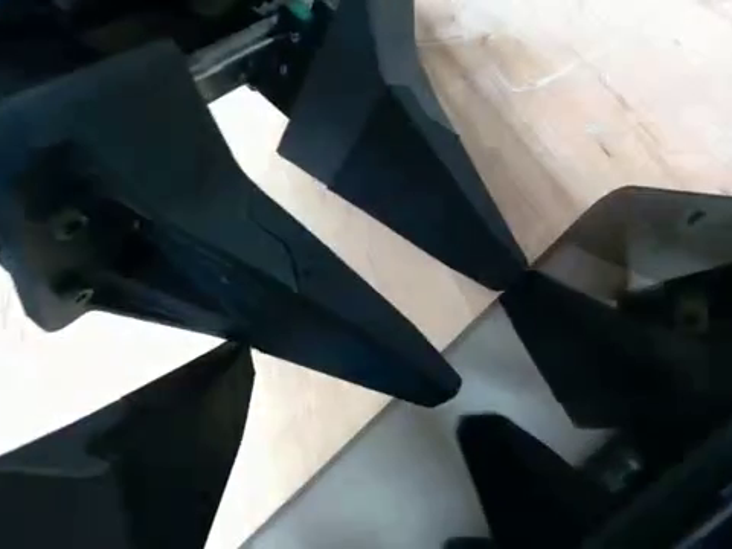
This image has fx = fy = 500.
Camera-to-spot at (592, 449) range (centimetres)? Answer: Somewhere near 9.2 centimeters.
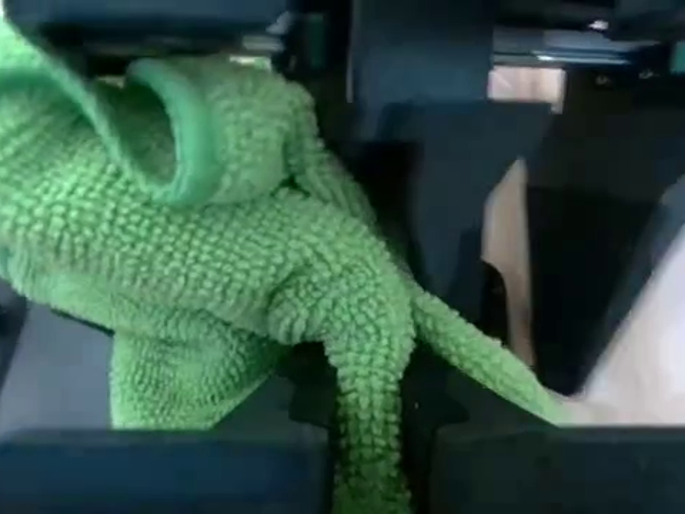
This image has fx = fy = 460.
Camera-to-spot at (491, 351) range (centimetres)? Answer: Somewhere near 9.8 centimeters.
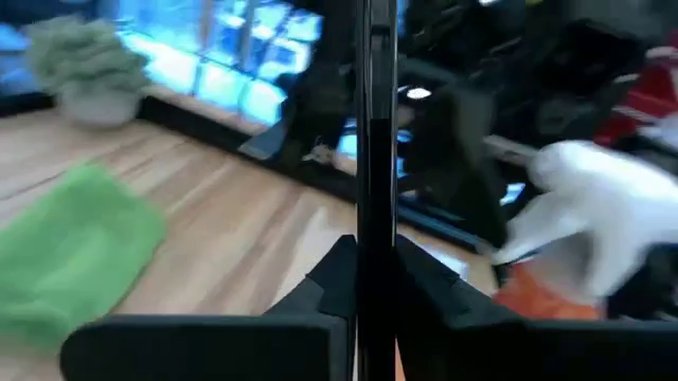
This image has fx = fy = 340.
Camera-to-spot at (121, 79) range (centimetres)? Answer: Somewhere near 47.4 centimeters.
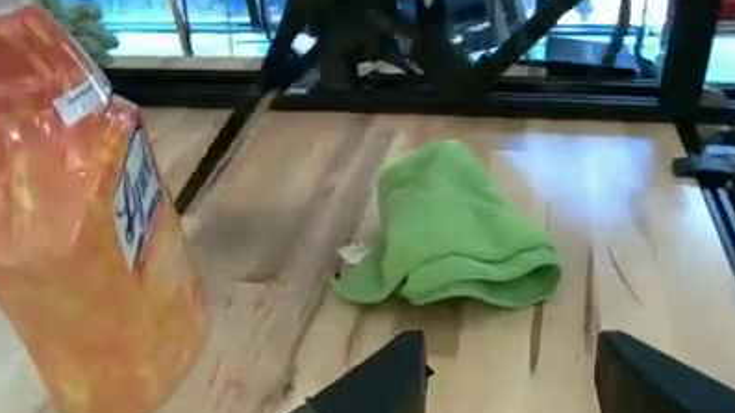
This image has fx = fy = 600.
Camera-to-spot at (497, 247) range (centimetres)? Answer: Somewhere near 39.2 centimeters.
